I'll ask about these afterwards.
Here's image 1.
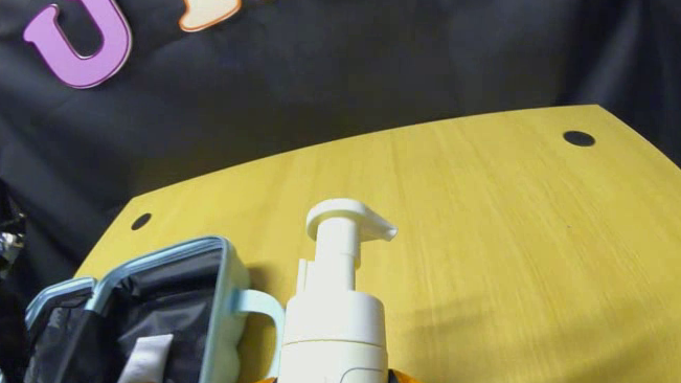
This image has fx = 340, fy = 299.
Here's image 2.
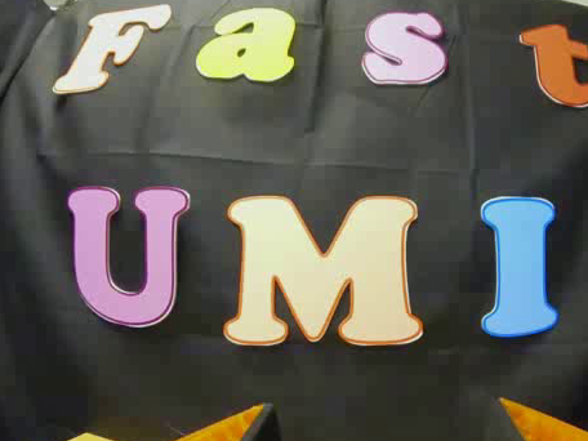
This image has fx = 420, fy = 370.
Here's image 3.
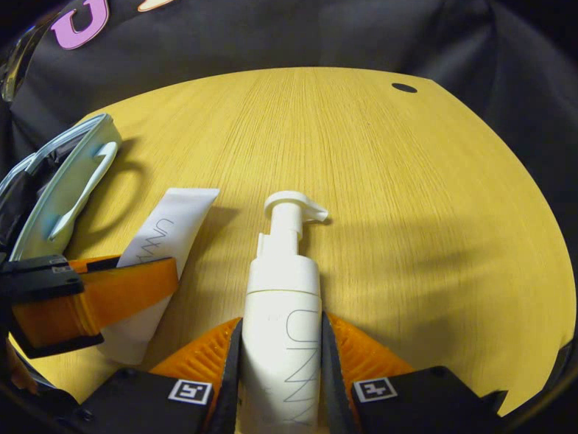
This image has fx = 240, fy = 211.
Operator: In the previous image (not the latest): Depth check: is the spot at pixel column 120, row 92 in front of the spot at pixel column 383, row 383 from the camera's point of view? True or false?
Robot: false
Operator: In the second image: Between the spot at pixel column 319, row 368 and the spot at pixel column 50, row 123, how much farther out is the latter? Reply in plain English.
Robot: The spot at pixel column 50, row 123 is farther by 6.3 in.
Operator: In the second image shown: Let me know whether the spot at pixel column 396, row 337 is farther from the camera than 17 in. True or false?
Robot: true
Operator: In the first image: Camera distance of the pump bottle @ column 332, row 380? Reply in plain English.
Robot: Roughly 4.1 in from the viewpoint.
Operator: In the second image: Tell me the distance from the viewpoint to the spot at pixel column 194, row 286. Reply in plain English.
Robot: Its depth is about 29.0 in.
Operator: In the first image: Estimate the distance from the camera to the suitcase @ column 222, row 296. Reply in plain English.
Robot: About 12.7 in from the camera.
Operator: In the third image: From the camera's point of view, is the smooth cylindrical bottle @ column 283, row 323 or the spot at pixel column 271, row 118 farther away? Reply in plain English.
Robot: Probably the spot at pixel column 271, row 118.
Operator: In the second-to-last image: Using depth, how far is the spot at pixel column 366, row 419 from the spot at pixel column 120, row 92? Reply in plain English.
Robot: About 36.0 in apart.
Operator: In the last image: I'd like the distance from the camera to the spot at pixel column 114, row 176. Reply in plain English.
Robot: About 11.5 in from the camera.
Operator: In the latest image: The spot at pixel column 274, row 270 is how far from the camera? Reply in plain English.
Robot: The camera is 5.3 in from the spot at pixel column 274, row 270.
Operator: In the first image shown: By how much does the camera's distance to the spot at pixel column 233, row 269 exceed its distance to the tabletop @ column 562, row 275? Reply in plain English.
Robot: My estimate is 3.0 in.
